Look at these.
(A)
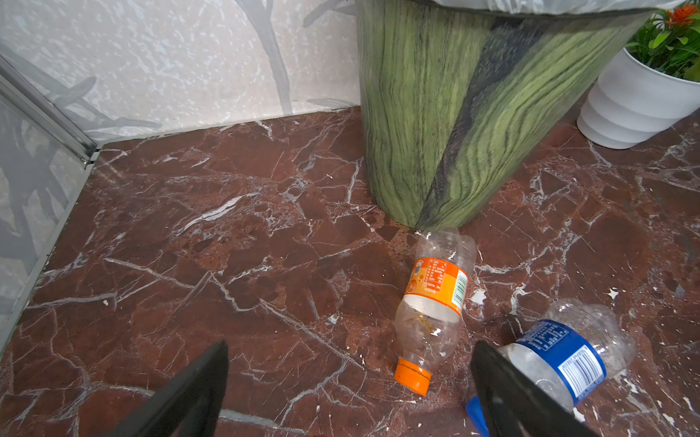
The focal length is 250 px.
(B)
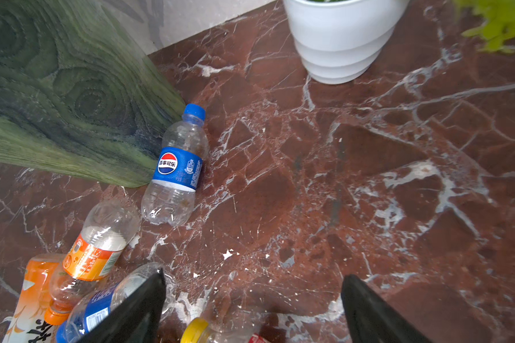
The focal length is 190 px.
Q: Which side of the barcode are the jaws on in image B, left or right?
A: right
